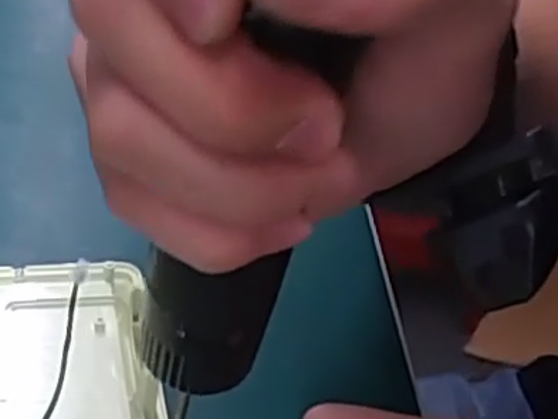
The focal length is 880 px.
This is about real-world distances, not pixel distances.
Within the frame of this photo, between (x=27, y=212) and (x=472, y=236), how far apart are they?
0.208 metres

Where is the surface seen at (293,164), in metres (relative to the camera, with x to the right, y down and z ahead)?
(0.002, -0.009, 0.172)

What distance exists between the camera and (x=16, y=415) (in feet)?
0.943

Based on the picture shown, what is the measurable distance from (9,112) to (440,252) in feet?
0.834

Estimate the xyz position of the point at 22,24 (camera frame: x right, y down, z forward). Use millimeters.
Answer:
(-143, -103, 483)

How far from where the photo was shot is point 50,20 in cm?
48.9

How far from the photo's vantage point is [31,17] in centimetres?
48.8

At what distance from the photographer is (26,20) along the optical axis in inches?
19.09

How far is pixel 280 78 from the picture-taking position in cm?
15.8

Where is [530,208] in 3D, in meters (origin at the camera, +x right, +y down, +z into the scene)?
(0.069, 0.000, 0.257)

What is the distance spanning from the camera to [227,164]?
0.168 m

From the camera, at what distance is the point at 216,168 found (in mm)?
168

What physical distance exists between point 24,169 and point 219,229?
25.3cm

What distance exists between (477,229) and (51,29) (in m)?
0.306

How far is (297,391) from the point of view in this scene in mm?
310

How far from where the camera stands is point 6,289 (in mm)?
329
